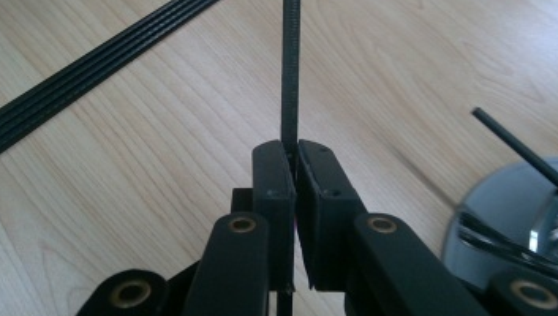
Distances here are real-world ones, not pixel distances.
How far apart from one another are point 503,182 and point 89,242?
0.235 meters

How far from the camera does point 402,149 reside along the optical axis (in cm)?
21.1

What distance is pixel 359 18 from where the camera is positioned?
23.9 cm

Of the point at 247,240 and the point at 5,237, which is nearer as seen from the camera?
the point at 247,240

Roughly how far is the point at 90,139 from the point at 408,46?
0.213 meters

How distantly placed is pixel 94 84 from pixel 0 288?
4.87 inches

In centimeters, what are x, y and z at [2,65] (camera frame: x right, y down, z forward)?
(-18.0, -6.0, 21.0)

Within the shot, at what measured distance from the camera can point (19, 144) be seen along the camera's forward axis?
7.67 inches

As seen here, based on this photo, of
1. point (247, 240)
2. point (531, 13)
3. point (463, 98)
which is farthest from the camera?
point (531, 13)

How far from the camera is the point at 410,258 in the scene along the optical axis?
0.063 meters

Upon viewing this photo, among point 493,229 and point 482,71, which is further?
point 482,71

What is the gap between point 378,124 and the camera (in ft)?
0.706

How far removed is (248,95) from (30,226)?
5.71 inches

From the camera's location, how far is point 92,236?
0.599 feet

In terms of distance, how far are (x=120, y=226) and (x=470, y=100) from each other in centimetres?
22.6

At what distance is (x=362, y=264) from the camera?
2.62 inches

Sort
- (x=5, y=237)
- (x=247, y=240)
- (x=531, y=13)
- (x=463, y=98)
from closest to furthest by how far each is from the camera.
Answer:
(x=247, y=240)
(x=5, y=237)
(x=463, y=98)
(x=531, y=13)

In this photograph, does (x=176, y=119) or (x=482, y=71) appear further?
(x=482, y=71)

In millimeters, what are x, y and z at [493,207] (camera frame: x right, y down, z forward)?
(120, 28, 199)

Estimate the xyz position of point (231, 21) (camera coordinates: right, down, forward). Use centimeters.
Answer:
(-3.3, -9.4, 23.2)

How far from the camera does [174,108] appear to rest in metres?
0.209

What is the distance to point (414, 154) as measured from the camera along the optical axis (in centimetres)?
21.1

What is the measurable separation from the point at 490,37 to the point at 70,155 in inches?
11.21
